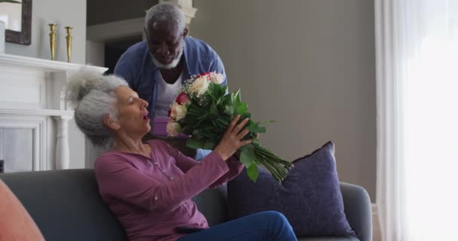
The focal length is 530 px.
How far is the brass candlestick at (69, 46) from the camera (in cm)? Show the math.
Opposite edges: (68, 26), (68, 62)
Physical size ≈ 29.6 cm
Apparent size = 62 - 26 = 36 px
Depth = focal length * physical size / apparent size = 530 * 29.6 / 36 = 435.8 cm
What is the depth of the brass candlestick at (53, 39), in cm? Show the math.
Opposite edges: (52, 23), (52, 60)
Physical size ≈ 29.4 cm
Apparent size = 60 - 23 = 37 px
Depth = focal length * physical size / apparent size = 530 * 29.4 / 37 = 421.1 cm
